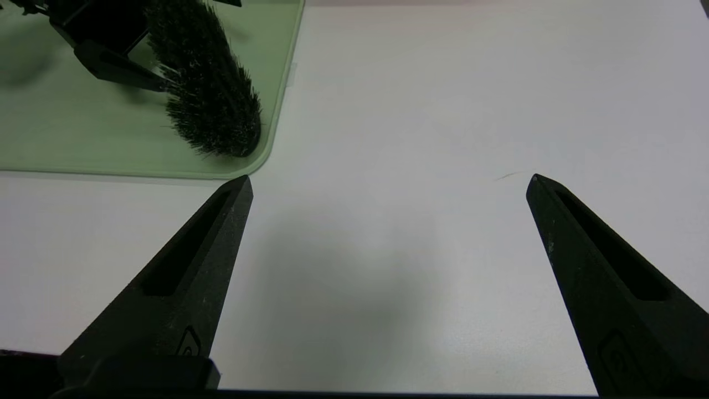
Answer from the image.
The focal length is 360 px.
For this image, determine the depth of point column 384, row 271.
Approx. 26.8 centimeters.

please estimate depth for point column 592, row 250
Approx. 8.3 centimeters.

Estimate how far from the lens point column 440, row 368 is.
Approx. 23.8 centimeters.

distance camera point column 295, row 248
Approx. 28.0 centimeters.

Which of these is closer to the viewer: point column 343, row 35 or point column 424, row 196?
Point column 424, row 196.

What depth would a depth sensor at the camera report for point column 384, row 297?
Approx. 26.0 centimeters.

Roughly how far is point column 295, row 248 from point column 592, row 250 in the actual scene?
Approx. 22.4 centimeters.

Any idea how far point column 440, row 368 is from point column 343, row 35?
Approx. 32.2 centimeters.

